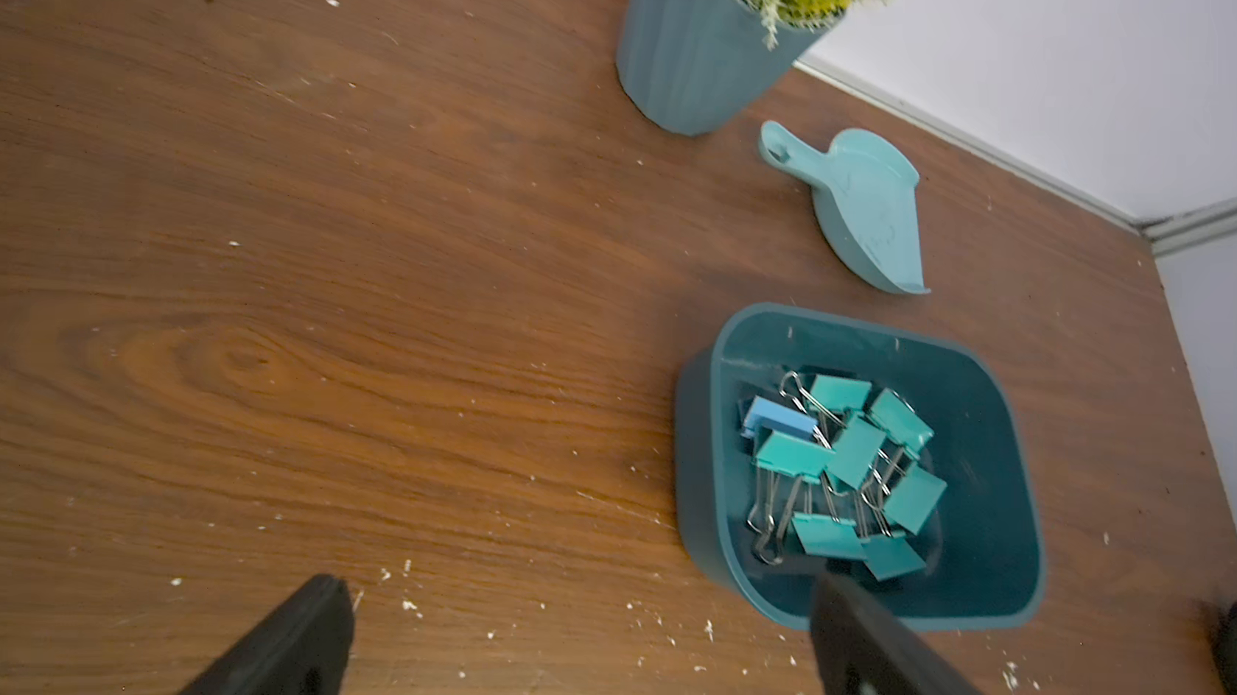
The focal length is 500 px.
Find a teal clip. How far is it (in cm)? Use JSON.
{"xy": [890, 411], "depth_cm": 37.9}
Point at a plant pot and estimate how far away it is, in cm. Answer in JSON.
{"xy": [698, 65], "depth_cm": 33.8}
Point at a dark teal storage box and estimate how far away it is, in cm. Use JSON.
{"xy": [978, 587], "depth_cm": 32.8}
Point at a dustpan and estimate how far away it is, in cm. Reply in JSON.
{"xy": [860, 179], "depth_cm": 46.9}
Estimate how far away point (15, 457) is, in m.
0.218
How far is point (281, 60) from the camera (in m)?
0.317
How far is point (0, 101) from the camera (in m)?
0.259
